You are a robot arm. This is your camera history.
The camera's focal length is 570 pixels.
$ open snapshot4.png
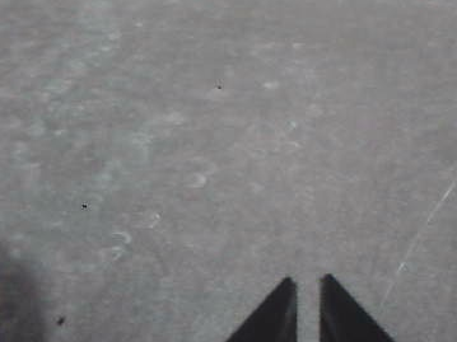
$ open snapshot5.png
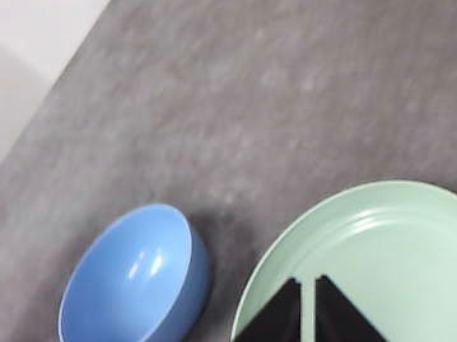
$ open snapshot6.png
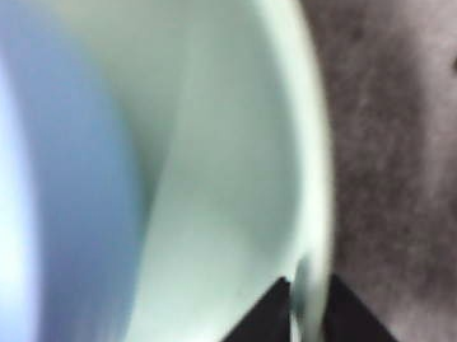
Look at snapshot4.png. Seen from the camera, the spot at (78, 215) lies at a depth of 33.3 centimeters.
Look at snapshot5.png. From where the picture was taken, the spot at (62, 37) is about 117.5 centimeters away.
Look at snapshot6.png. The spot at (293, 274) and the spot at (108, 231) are 4.9 centimeters apart.
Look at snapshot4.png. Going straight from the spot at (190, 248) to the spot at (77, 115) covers 16.8 centimeters.
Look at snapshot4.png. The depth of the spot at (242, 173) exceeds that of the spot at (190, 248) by 5.5 centimeters.
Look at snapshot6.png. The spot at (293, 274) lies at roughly 13.1 centimeters from the camera.
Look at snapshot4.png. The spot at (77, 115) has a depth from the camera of 42.7 centimeters.
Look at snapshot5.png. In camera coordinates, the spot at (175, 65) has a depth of 74.0 centimeters.
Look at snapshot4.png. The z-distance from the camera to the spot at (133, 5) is 61.6 centimeters.
